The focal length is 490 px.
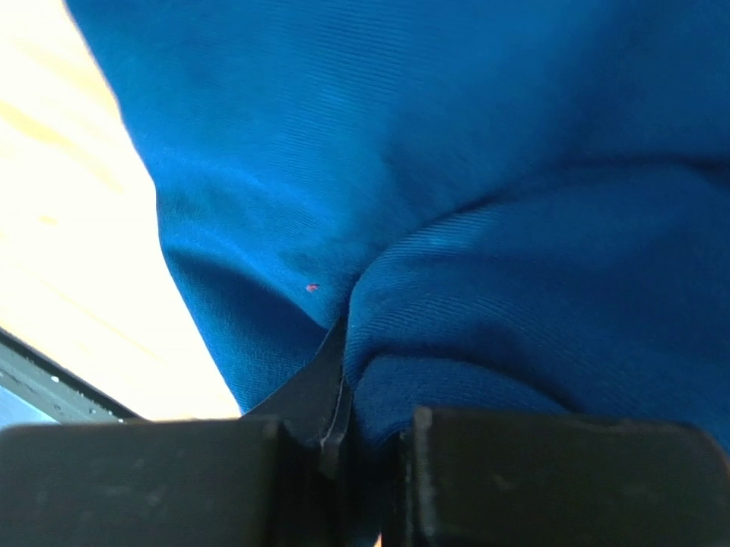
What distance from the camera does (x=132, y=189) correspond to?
0.674ft

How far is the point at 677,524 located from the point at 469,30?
0.328 ft

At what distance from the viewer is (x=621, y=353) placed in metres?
0.085

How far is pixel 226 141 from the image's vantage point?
0.145m

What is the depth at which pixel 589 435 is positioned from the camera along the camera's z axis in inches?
1.32

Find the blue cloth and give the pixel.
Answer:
[528,194]

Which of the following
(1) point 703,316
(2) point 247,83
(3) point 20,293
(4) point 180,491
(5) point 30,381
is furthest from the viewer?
(5) point 30,381

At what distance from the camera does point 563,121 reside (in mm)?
106

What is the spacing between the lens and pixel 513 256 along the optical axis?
0.096 metres

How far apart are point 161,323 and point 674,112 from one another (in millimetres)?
258

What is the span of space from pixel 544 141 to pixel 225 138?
8.9 cm

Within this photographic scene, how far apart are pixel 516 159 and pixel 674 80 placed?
0.034 metres

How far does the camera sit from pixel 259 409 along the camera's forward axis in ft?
0.268

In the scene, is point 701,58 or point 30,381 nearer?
point 701,58

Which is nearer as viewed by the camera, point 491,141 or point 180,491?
point 180,491

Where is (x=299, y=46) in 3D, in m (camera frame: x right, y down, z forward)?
(-0.016, -0.057, 0.122)

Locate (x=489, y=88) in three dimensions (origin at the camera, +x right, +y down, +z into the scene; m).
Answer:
(0.027, -0.041, 0.107)

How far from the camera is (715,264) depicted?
91mm
